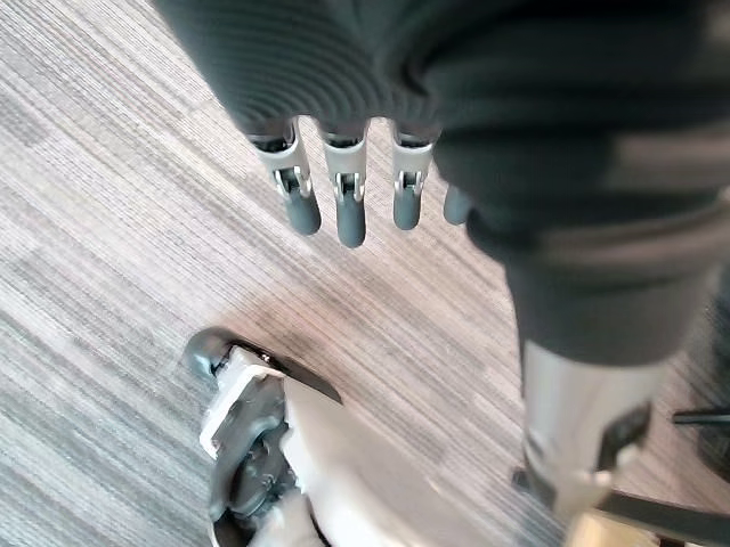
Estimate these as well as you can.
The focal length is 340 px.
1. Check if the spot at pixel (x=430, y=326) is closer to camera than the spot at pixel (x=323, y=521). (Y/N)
N
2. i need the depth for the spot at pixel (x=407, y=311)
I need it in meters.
about 0.480m
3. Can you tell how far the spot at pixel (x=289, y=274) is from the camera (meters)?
about 0.449m
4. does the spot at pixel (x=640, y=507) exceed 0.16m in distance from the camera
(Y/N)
Y
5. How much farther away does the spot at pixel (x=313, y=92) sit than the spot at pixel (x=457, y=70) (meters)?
about 0.020m
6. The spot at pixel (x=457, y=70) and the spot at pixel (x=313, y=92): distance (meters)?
about 0.033m
